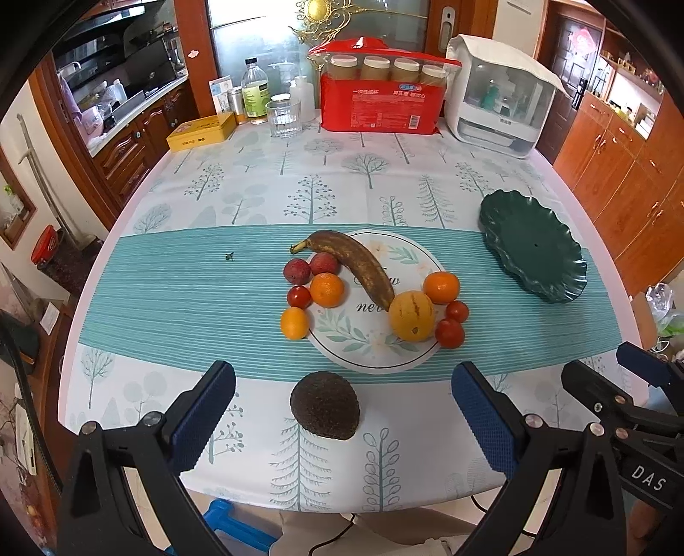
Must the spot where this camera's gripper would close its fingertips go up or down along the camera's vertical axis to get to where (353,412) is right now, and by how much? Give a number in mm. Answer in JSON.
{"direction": "down", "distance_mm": 73}

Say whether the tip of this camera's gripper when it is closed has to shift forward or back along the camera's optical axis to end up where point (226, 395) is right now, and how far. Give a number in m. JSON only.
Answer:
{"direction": "back", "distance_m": 0.032}

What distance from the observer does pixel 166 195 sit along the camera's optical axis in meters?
0.443

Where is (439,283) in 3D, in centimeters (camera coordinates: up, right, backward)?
(0.7, 11.5, -29.1)

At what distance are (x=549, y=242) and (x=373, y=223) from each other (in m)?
0.336

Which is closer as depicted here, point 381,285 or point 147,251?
point 381,285

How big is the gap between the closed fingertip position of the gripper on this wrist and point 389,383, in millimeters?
163

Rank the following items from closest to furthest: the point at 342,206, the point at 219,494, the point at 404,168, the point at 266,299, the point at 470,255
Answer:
the point at 219,494
the point at 266,299
the point at 470,255
the point at 342,206
the point at 404,168

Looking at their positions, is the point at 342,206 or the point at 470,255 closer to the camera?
the point at 470,255

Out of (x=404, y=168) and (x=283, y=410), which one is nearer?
(x=283, y=410)

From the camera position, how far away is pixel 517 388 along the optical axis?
25.7 centimetres

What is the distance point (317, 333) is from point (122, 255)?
404mm

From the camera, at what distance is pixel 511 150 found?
531 millimetres

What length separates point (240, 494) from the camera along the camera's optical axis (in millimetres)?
201

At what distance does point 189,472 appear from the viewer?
20.7cm

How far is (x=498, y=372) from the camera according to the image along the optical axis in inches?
10.60

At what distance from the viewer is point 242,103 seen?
21.55 inches

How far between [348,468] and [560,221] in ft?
2.016

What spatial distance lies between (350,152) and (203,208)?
0.311 meters

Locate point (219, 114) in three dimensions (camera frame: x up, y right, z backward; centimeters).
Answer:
(48.3, -33.4, -55.2)

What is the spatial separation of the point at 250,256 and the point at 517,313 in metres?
0.387

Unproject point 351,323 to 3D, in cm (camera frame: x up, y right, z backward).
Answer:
(-3.9, 1.3, -30.6)

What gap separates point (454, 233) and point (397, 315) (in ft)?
0.663

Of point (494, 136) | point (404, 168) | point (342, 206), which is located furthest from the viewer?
point (494, 136)

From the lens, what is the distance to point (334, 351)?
28.8 cm

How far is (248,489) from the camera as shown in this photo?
205 millimetres

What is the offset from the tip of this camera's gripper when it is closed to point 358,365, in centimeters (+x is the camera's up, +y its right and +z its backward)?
(-4.8, 2.0, -14.9)
